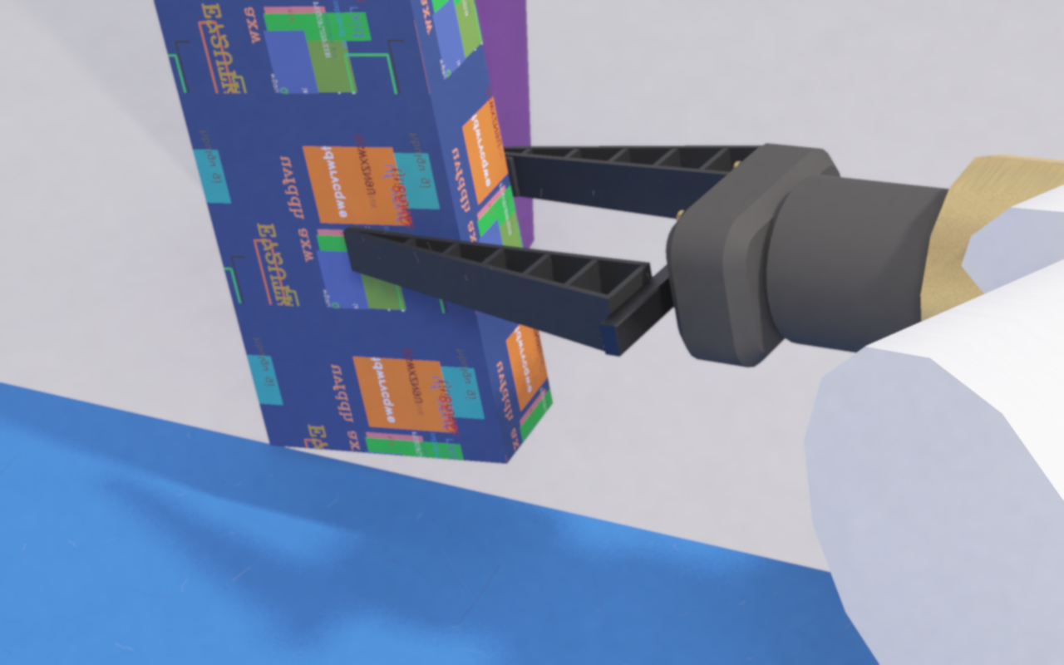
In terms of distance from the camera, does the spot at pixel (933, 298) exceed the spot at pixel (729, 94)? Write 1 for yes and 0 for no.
0
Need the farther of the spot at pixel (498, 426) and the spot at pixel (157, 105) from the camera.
The spot at pixel (157, 105), it's more distant.
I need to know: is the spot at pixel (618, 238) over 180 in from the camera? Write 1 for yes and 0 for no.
0
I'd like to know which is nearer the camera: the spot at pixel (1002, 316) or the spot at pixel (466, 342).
The spot at pixel (1002, 316) is in front.
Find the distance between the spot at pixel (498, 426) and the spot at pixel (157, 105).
Approximately 79.2 in.
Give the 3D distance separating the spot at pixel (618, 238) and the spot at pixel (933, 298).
They're about 73.4 in apart.
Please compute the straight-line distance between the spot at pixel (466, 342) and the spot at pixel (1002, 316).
Estimated: 13.0 in.
